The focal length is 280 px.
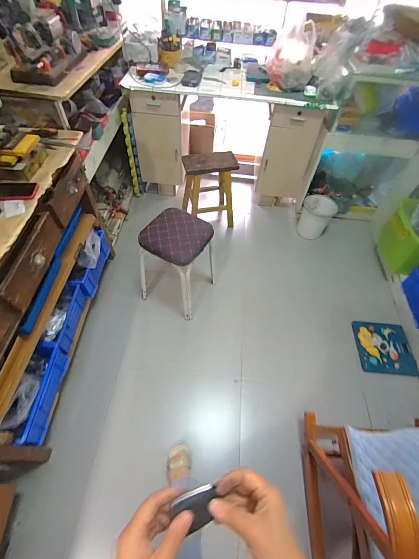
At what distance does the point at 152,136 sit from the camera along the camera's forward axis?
1698 mm

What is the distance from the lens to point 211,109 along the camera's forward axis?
244.8 cm

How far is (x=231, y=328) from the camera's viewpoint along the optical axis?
1492mm

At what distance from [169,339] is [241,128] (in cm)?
197.7

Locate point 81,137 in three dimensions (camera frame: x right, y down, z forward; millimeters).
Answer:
(-516, -574, 1117)

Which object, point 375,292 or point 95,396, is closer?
point 95,396

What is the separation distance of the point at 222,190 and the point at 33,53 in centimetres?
114.7

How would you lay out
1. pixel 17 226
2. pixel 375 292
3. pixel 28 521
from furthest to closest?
pixel 375 292 > pixel 28 521 > pixel 17 226

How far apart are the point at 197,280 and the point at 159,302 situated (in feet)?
0.820

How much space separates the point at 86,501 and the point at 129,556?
1.048 meters

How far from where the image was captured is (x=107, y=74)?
1.669 m

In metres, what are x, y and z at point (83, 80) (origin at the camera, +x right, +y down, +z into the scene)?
(-0.515, -0.816, 1.133)

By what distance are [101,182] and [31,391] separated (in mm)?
1275

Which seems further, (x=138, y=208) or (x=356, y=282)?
(x=138, y=208)

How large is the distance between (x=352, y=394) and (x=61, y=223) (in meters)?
1.487

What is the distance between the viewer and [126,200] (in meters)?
1.887

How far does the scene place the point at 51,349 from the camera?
45.33 inches

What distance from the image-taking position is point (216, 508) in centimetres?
30.9

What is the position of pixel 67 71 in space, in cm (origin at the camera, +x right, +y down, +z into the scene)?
(-56.7, -83.4, 110.8)

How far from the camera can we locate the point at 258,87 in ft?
5.122

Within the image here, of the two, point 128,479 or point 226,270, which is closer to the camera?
point 128,479

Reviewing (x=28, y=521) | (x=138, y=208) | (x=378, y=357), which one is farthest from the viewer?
(x=138, y=208)

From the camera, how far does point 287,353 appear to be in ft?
4.810
